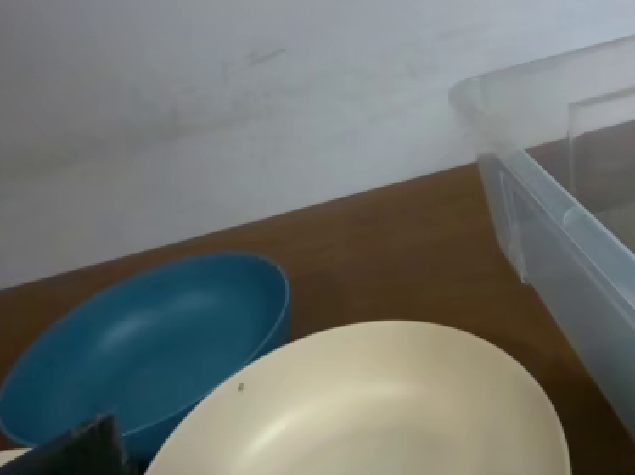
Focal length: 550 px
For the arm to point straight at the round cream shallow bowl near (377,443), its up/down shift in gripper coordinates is 7 in down.
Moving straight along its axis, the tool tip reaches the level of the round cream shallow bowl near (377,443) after 6 in.
